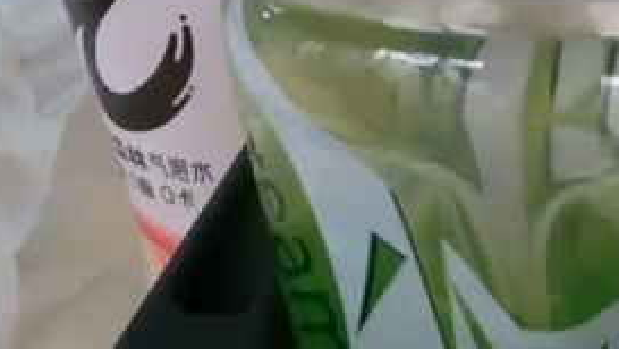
Depth estimate for the point at (155, 3), please. (in millimeters) Answer in JSON.
Answer: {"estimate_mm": 127}
quick q: the point at (157, 66) under 200 millimetres from the cam? Answer in JSON.
Answer: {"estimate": true}
the point at (44, 94) or the point at (155, 130) nearer to camera
Answer in JSON.
Answer: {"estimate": "point at (155, 130)"}
What's the straight distance from the point at (128, 26) over to the point at (12, 53)? (in millimeters) Answer in JSON.
Answer: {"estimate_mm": 94}
Based on this photo, what's the distance between the point at (155, 130) and the point at (157, 66)? (in millimeters) Answer in JSON.
Answer: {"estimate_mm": 13}
distance from the point at (209, 23) to the point at (155, 3)? (in millimeters) Answer in JSON.
Answer: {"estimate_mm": 9}
Which one is closer to the lens, the point at (209, 23) or the point at (12, 53), in this image? Answer in JSON.
Answer: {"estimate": "point at (209, 23)"}
